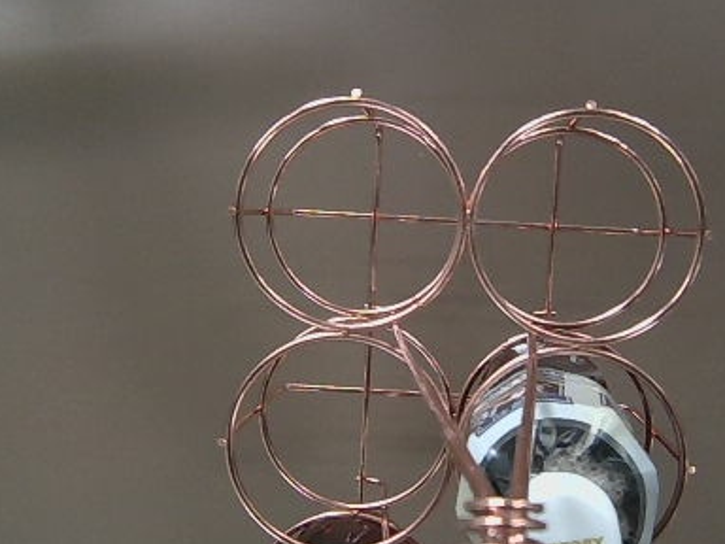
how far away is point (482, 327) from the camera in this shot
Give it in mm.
515mm.
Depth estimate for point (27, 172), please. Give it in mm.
Somewhere near 538mm.
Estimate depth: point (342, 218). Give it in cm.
Approximately 52.2cm.
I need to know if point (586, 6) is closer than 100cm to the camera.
yes
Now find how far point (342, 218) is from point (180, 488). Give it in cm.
My estimate is 19.0cm.
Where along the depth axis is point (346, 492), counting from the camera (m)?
Depth: 0.525m.
